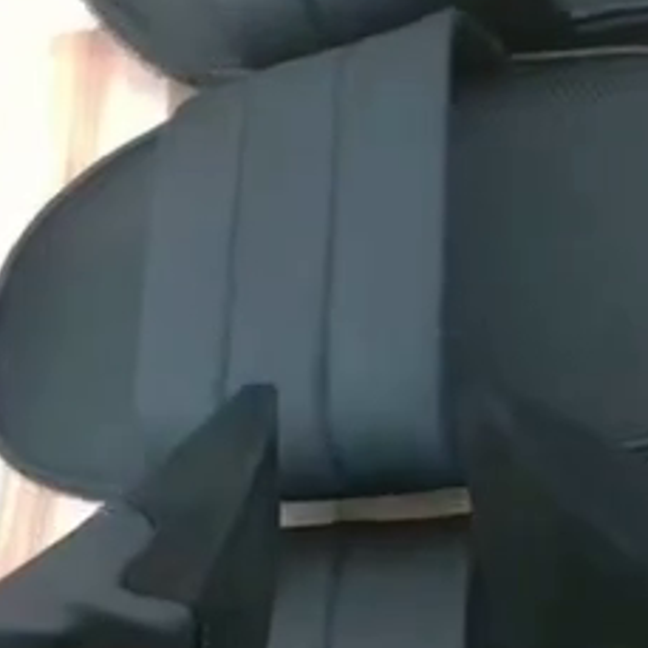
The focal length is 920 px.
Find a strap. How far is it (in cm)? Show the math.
Position in the image: (295, 222)
Edge pixels: (290, 496), (319, 56)
Apparent span = √((319 − 290)² + (496 − 56)²) = 441 px
True span ≈ 8.3 cm
Distance from the camera = focal length × true span ÷ apparent span = 920 × 8.3 ÷ 441 = 17.3 cm
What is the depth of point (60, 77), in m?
0.266
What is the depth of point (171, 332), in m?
0.177
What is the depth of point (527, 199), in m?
0.188
